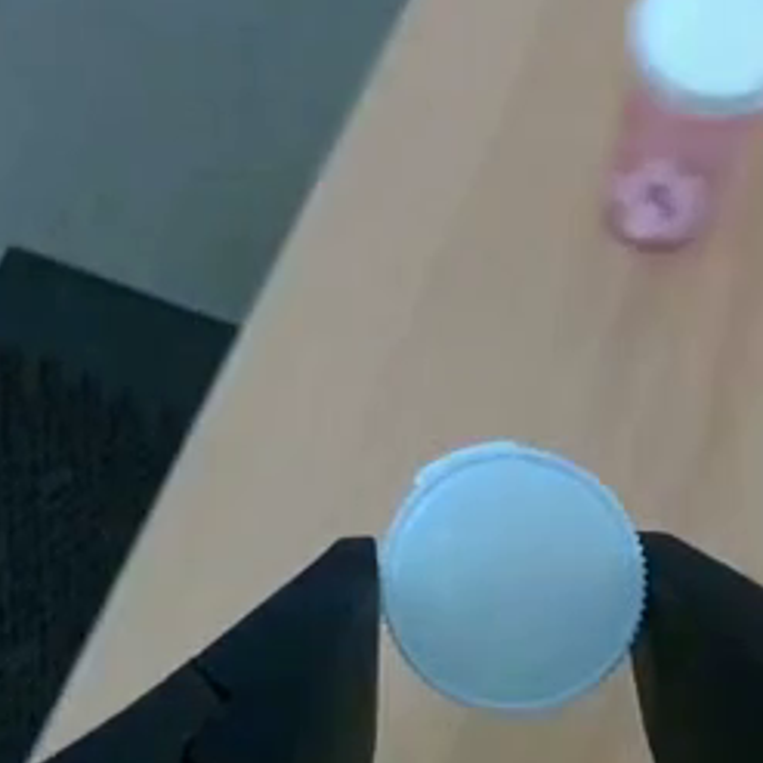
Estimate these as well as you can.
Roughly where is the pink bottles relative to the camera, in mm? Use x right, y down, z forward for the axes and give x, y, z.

(45, -49, 156)

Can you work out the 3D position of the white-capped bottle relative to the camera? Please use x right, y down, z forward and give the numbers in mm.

(10, 16, 97)

